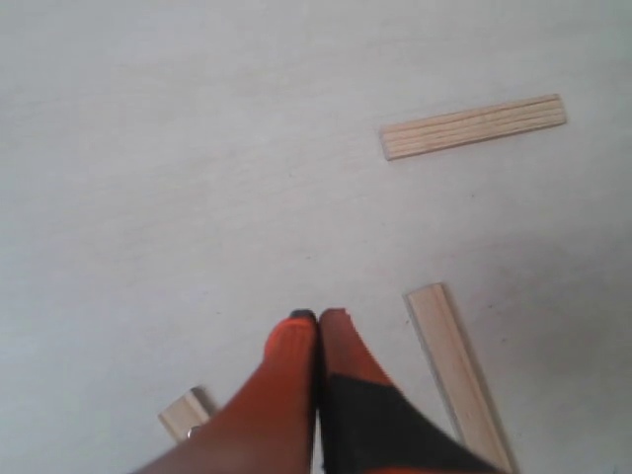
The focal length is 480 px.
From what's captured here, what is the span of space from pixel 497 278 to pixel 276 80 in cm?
16.2

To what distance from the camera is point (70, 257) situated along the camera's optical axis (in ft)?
0.758

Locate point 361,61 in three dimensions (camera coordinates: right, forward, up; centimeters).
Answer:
(2.7, 27.7, 8.7)

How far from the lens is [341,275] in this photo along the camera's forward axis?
25.1 cm

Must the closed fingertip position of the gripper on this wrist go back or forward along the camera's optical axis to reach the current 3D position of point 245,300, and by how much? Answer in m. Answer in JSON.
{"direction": "forward", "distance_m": 0.121}

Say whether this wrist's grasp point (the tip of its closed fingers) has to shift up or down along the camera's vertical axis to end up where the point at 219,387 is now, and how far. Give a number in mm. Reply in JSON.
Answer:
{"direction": "down", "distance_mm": 50}

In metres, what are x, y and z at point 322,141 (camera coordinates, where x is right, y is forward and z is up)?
(0.004, 0.264, 0.040)

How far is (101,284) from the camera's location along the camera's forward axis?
231 mm

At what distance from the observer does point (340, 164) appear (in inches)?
10.36

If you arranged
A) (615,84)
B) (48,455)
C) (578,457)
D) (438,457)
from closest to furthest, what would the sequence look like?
(438,457)
(48,455)
(578,457)
(615,84)

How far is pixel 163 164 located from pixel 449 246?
0.514 feet

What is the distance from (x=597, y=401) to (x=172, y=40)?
29.7 cm

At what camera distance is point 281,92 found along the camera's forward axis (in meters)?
0.265

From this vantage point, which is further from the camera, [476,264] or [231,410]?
[476,264]

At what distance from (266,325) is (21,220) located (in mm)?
125

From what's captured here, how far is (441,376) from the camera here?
0.815ft

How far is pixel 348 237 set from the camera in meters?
0.256

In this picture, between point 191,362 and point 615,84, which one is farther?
point 615,84

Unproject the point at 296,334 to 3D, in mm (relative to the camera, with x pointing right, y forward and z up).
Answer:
(-4, 100, -25)

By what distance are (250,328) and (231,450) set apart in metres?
0.179

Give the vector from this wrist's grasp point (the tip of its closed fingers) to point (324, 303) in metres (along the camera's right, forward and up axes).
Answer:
(0.003, 0.127, -0.013)

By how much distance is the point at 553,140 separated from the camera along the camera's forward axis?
28.8 centimetres

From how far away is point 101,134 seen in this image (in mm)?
244

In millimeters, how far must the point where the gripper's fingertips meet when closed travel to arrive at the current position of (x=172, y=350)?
135

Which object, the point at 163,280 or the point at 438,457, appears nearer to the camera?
the point at 438,457

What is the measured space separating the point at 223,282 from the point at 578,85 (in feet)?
0.791

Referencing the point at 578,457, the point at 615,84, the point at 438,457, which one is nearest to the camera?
the point at 438,457
